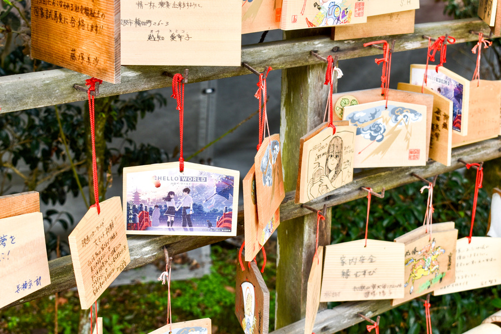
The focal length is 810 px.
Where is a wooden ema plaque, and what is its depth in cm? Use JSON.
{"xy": [98, 250], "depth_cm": 99.0}
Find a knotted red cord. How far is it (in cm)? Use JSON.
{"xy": [93, 139], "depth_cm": 98.3}
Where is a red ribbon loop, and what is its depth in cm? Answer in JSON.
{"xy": [179, 107], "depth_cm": 105.7}
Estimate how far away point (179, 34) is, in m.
0.986
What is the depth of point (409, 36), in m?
1.312
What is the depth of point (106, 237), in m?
1.014
